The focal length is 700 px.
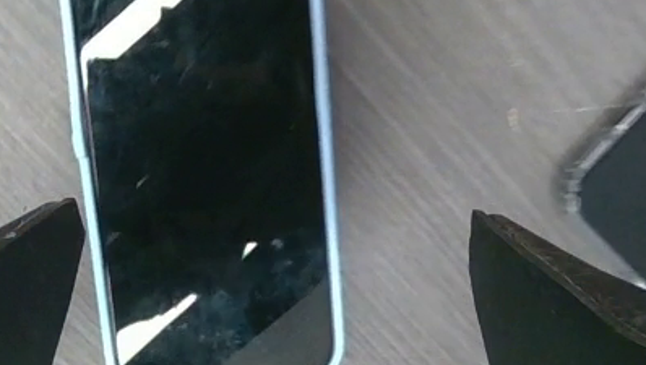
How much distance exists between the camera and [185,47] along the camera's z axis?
203 millimetres

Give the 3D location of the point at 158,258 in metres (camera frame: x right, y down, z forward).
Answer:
(-0.051, 0.023, 0.216)

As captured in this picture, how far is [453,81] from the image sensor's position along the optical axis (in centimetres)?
22.9

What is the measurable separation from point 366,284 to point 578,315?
0.144 meters

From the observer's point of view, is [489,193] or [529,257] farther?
[489,193]

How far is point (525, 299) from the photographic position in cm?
11.9

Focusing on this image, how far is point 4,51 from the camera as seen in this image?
0.205 metres

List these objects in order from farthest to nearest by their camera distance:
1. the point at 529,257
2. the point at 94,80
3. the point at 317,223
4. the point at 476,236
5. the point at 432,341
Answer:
the point at 432,341 > the point at 317,223 > the point at 94,80 > the point at 476,236 > the point at 529,257

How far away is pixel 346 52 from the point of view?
222mm

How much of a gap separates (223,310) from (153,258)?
0.028m

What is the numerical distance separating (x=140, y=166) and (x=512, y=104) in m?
0.122

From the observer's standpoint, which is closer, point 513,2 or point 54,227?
point 54,227

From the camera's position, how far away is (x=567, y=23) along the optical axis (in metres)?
0.231

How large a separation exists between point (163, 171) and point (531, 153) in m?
0.122

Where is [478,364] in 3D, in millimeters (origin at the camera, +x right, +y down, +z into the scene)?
(54, 63, 253)

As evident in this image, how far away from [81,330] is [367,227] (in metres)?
0.099

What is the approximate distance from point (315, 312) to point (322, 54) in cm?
8.1

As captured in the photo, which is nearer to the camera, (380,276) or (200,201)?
(200,201)

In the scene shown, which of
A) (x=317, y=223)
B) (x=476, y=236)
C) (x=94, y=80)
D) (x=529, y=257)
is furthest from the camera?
(x=317, y=223)

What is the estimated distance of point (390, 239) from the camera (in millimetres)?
238

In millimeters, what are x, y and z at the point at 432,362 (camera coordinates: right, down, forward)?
(38, 62, 250)

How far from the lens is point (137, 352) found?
0.220 metres

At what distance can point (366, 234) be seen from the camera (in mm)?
236
